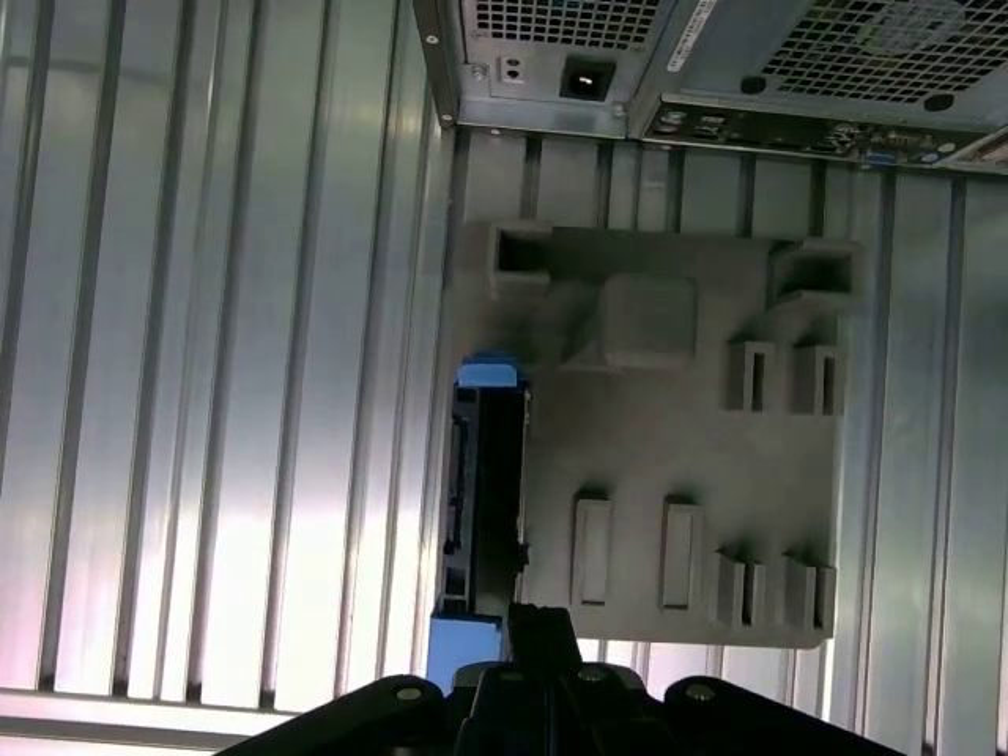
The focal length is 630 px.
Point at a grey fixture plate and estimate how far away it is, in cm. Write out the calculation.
Pixel: (681, 465)
Edge pixels: (630, 640), (656, 233)
Span in the image = sqrt((656 - 630)^2 + (640 - 233)^2) = 408 px
Actual span ≈ 21.7 cm
Distance from the camera = focal length * actual span / span in the image = 630 * 21.7 / 408 = 33.5 cm
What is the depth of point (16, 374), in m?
0.34
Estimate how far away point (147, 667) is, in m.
0.33
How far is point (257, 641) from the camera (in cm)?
33.3
